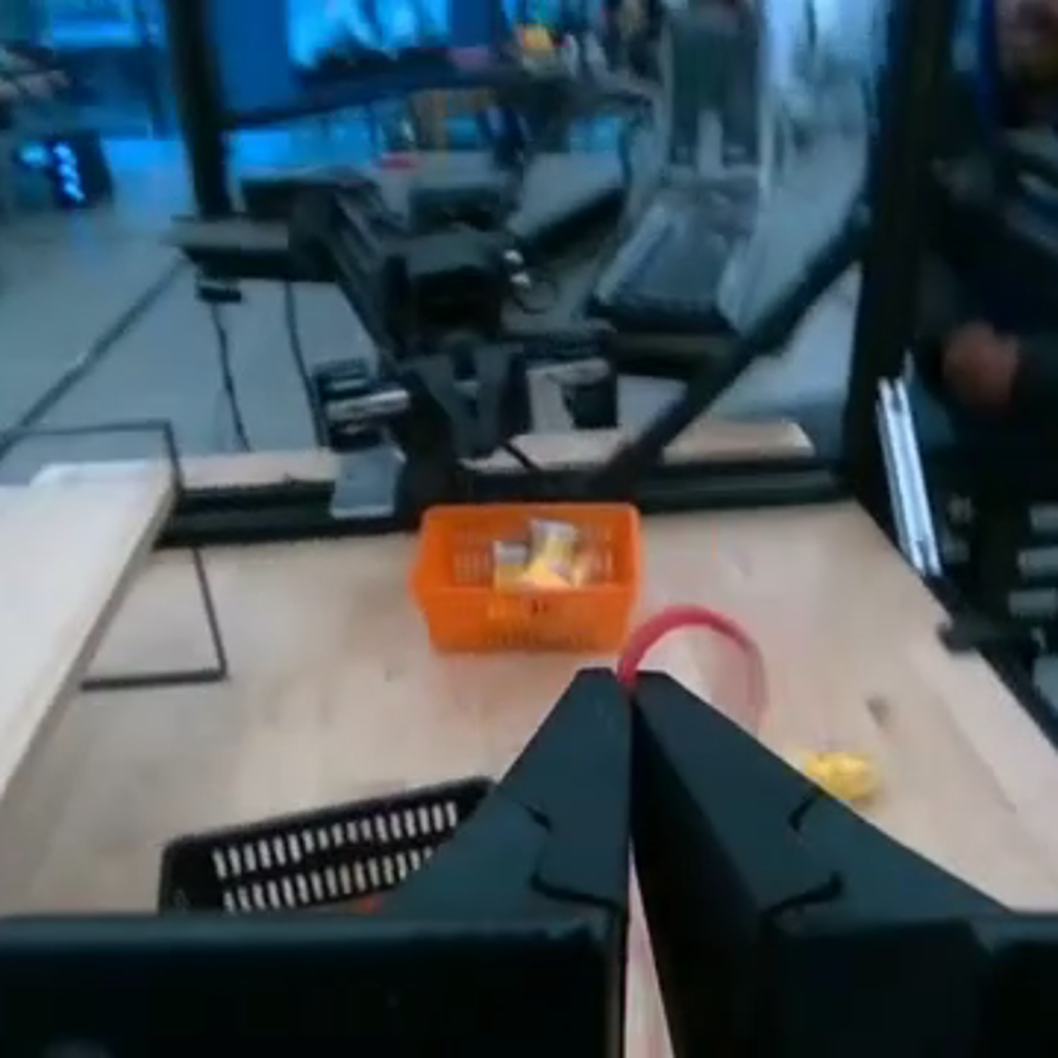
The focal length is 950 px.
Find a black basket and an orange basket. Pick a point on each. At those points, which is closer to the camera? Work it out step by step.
Black basket: pixel (324, 856), depth ~ 46.1 cm
Orange basket: pixel (480, 618), depth ~ 63.4 cm
Depths: 46.1 < 63.4
Closer: black basket
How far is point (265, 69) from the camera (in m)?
1.084
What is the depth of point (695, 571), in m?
0.732
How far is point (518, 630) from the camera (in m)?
0.637
